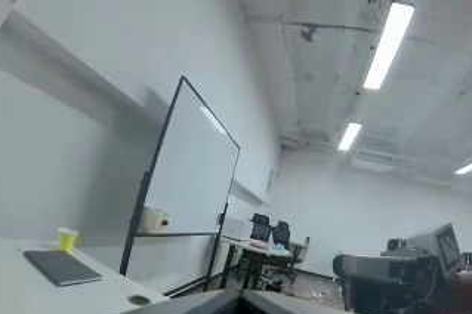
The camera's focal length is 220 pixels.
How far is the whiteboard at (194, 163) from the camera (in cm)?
149.1
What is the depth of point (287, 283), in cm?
371.8
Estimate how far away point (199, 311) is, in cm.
8.4
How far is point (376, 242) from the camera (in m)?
4.567
